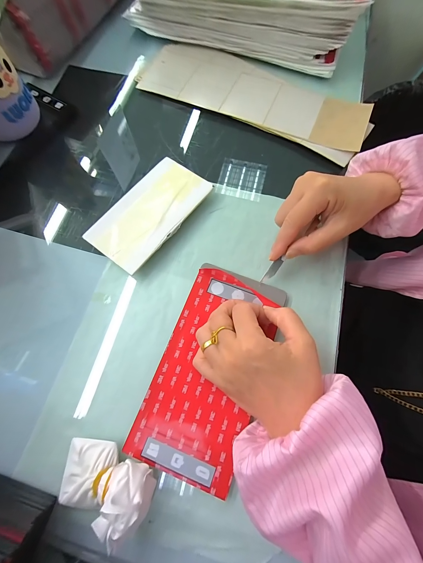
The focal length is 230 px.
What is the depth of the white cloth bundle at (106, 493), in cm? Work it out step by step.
Opposite edges: (67, 456), (148, 511)
True size ≈ 7.9 cm
Size in the image = √((148 − 67)² + (511 − 456)²) = 98 px
Depth = focal length × true size / size in the image = 230 × 7.9 / 98 = 18.5 cm
